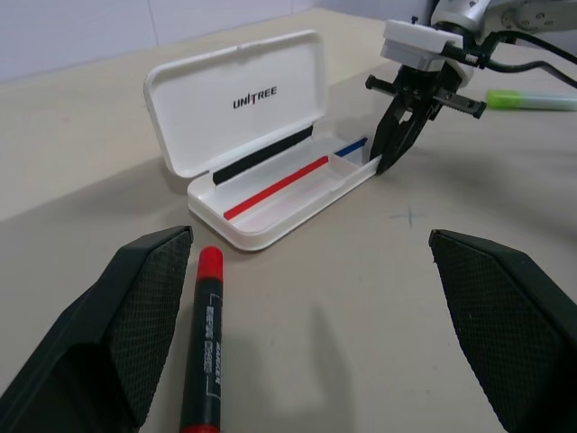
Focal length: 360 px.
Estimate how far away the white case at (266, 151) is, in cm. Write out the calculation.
Physical size ≈ 13.3 cm
Opposite edges: (220, 50), (300, 224)
Size in the image = √((300 − 220)² + (224 − 50)²) = 192 px
Depth = focal length × physical size / size in the image = 360 × 13.3 / 192 = 24.9 cm
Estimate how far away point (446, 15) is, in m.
0.29
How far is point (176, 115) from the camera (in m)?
0.24
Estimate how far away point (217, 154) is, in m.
0.28
